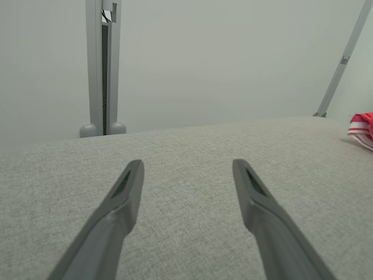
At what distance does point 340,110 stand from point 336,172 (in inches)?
41.24

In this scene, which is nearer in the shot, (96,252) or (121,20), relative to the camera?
(96,252)

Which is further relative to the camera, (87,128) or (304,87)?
(304,87)

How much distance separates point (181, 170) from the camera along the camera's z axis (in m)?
0.212

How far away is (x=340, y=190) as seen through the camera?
8.85 inches

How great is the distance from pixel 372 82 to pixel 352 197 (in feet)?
3.654

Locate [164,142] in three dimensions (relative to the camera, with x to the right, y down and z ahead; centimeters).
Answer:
(-2.6, 0.3, 27.0)

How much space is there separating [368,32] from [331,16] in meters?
0.315

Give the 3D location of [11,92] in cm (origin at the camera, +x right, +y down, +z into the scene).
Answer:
(-33.3, -9.0, 42.9)

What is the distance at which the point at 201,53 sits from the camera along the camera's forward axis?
602 mm

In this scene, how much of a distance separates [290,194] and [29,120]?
50.6cm

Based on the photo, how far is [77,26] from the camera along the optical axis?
44.0cm

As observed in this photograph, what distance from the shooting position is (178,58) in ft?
1.890

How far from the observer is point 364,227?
0.576 feet

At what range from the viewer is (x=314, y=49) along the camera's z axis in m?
0.839

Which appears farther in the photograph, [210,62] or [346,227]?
[210,62]

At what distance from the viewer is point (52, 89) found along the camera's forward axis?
0.465m
